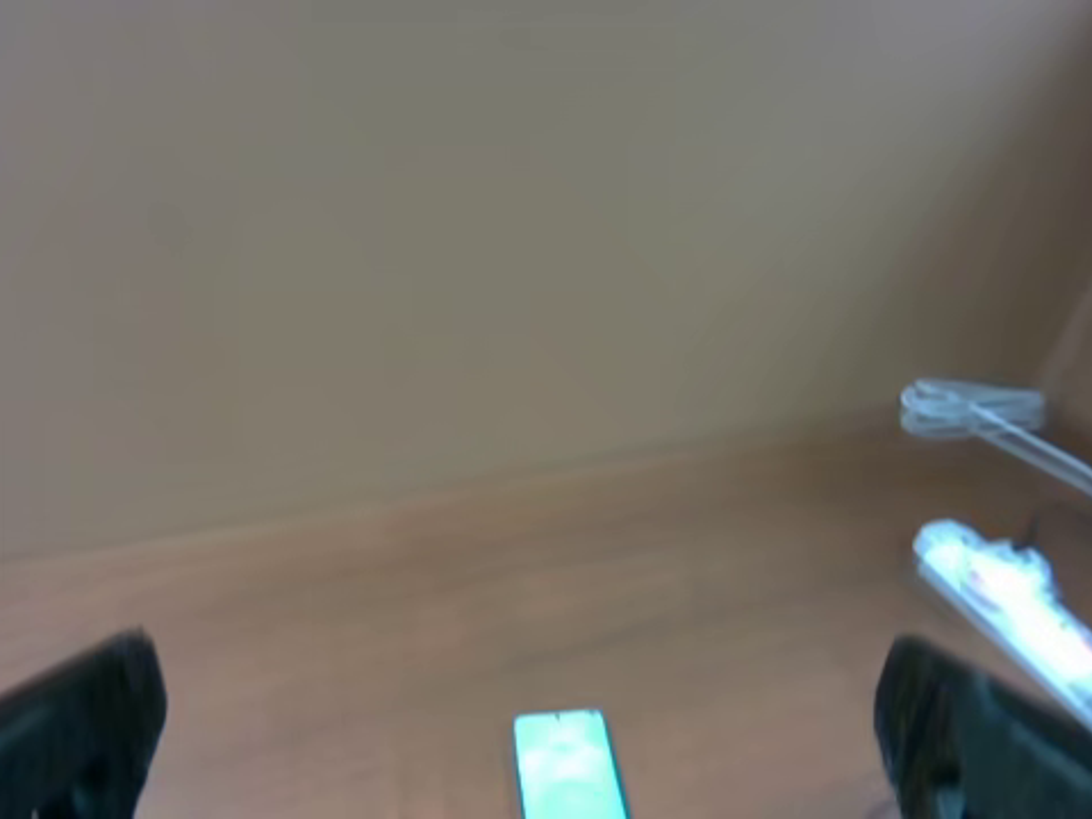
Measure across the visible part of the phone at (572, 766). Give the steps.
Actual span ≈ 6.7 cm
Endpoints: (520, 772), (615, 762)
Apparent span = sqrt((615 - 520)^2 + (772 - 762)^2) = 96 px
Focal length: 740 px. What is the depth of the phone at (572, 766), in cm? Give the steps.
Depth = focal length * actual span / apparent span = 740 * 6.7 / 96 = 51.6 cm
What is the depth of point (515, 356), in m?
0.68
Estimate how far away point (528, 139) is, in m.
0.57
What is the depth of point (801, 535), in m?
0.74
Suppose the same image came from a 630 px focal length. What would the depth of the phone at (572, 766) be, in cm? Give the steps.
Depth = focal length * actual span / apparent span = 630 * 6.7 / 96 = 44.0 cm
